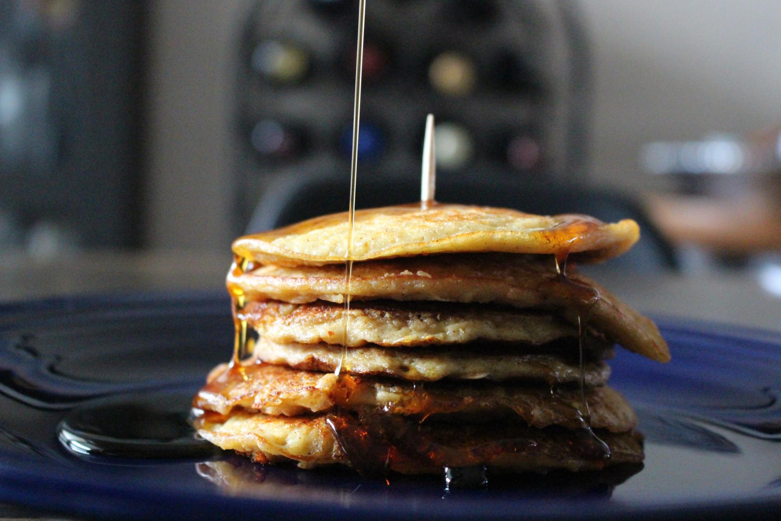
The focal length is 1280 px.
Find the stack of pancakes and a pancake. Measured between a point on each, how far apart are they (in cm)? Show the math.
Stack of pancakes: at (428, 344), depth ≈ 28.4 cm
Pancake: at (411, 443), depth ≈ 27.1 cm
Difference in the image plane ≈ 2.0 cm
Depth difference = 28.4 - 27.1 = 1.3 cm
Distance = sqrt(difference in the image plane^2 + depth difference^2) = sqrt(2.0^2 + 1.3^2) = 2.4 cm
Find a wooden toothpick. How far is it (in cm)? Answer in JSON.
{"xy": [429, 163], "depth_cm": 33.0}
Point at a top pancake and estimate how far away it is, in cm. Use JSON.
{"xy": [439, 234], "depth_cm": 27.7}
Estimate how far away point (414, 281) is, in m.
0.275
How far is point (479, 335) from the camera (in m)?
0.277
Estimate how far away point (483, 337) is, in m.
0.278
